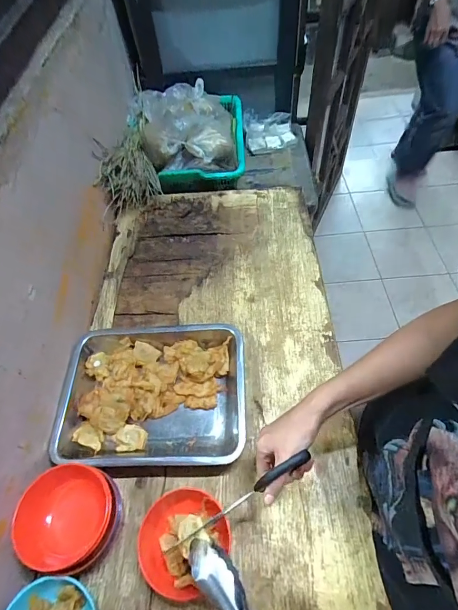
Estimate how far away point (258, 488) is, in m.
0.39
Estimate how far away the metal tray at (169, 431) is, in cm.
57.0
